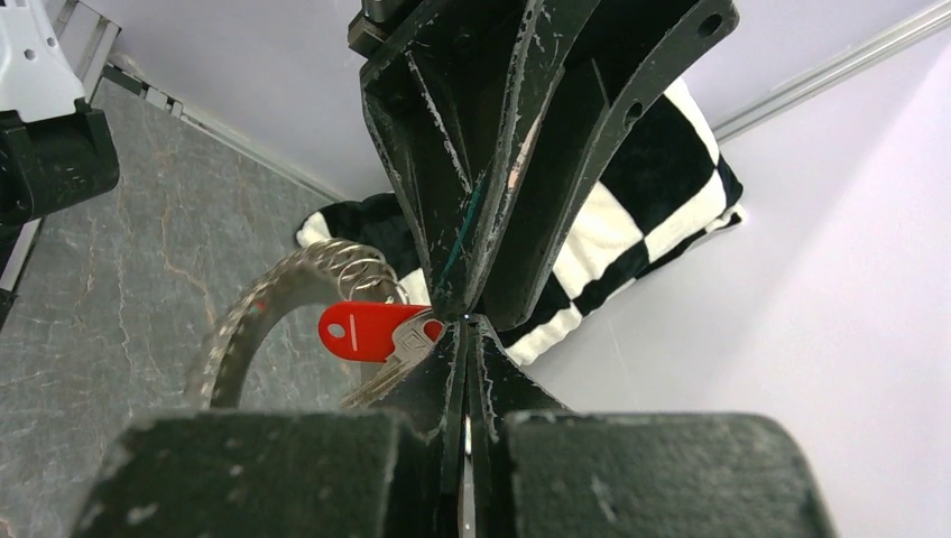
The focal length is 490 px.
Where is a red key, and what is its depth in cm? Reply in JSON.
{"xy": [358, 324], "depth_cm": 15.7}
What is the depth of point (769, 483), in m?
0.031
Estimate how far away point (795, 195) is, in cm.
75.3
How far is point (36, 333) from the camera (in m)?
0.378
